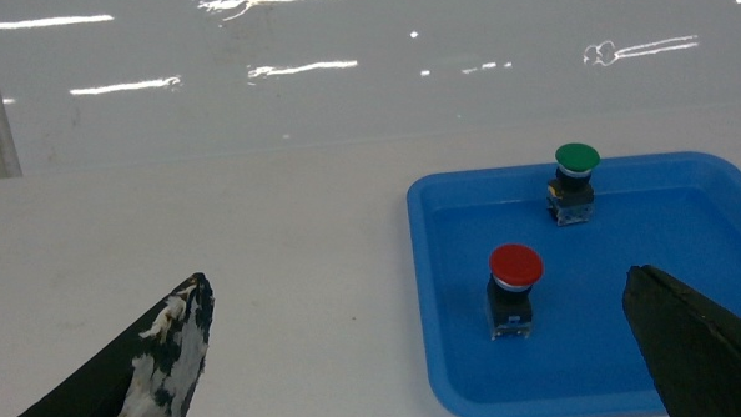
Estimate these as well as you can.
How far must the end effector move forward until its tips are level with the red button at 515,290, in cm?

Something like 19.0 cm.

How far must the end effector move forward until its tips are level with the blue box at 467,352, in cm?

Something like 19.0 cm.

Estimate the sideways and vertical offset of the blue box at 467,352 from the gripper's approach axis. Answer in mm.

Go 62 mm to the right and 248 mm down.

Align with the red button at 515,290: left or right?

It's right for the red button at 515,290.

